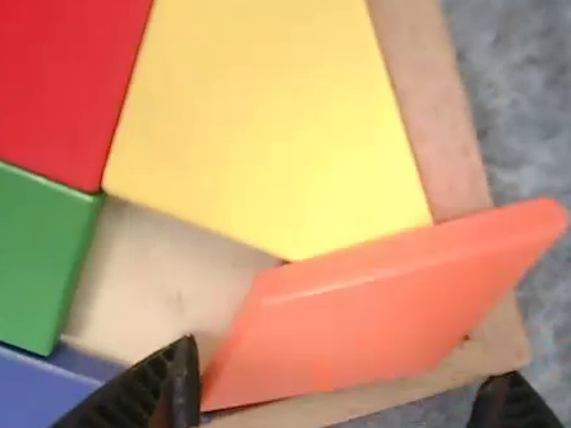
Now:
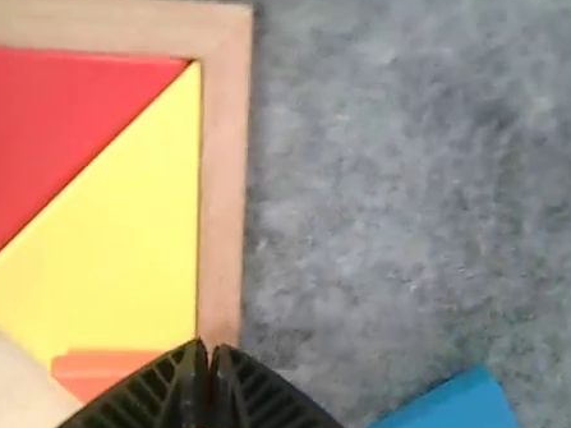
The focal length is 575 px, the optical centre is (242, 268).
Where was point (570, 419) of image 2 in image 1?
out of view
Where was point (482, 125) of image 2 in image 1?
out of view
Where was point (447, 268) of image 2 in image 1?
out of view
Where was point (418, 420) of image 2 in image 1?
out of view
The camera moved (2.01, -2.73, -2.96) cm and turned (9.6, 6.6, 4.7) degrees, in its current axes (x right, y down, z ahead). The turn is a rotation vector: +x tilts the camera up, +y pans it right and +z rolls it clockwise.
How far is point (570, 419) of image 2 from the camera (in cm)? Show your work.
Same point in image 1: out of view, so can't triangulate
Estimated depth: about 15.8 cm
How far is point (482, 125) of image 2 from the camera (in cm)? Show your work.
Same point in image 1: out of view, so can't triangulate
Estimated depth: about 13.5 cm
